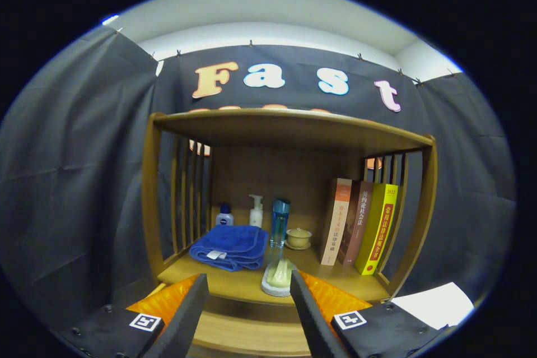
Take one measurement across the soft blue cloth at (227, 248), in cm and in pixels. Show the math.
Real span ≈ 21.8 cm
Edges: (190, 248), (265, 248)
Span in pixels = 265 - 190 = 75 px
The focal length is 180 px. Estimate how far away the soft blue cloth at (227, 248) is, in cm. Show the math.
Depth = focal length * real span / span in pixels = 180 * 21.8 / 75 = 52.3 cm
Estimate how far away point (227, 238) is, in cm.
53.7
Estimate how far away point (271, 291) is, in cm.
36.2
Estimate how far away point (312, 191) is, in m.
0.679
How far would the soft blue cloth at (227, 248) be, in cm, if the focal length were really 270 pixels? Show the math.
Depth = focal length * real span / span in pixels = 270 * 21.8 / 75 = 78.5 cm
